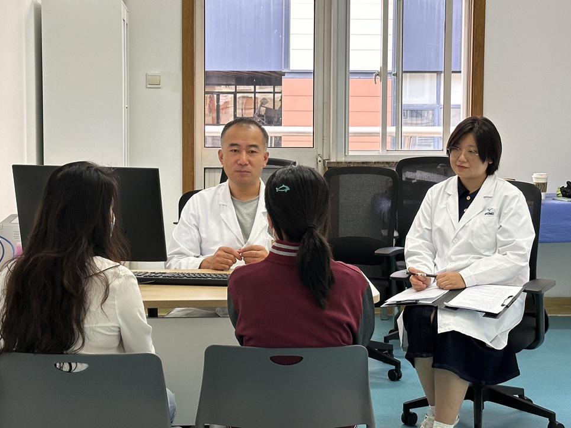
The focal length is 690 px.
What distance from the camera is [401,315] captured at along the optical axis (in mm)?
2736

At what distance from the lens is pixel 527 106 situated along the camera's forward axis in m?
4.64

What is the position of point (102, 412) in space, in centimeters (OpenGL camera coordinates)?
(-40, -43, -149)

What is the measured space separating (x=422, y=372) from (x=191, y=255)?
3.35 ft

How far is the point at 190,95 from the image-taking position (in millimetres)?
4503

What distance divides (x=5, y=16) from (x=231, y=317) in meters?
2.38

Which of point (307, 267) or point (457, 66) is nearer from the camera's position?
point (307, 267)

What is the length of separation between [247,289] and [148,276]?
0.75 meters

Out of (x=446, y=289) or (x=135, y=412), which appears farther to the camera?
(x=446, y=289)

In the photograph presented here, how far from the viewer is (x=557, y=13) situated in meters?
4.60

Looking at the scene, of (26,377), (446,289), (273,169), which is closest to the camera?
(26,377)

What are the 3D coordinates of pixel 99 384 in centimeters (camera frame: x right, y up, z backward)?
(-40, -37, -147)

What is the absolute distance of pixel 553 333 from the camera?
13.9ft

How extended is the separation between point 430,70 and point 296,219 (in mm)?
3325

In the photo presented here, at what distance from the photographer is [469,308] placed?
7.79 ft

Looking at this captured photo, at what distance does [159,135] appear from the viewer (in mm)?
4529

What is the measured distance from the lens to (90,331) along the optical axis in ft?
5.42

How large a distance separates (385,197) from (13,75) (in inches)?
79.7

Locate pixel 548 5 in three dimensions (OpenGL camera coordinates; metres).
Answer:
(1.73, 1.38, -4.59)

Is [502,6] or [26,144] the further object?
[502,6]

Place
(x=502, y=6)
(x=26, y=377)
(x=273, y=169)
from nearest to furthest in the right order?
1. (x=26, y=377)
2. (x=273, y=169)
3. (x=502, y=6)

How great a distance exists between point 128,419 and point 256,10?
145 inches

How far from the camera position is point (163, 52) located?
4.48m
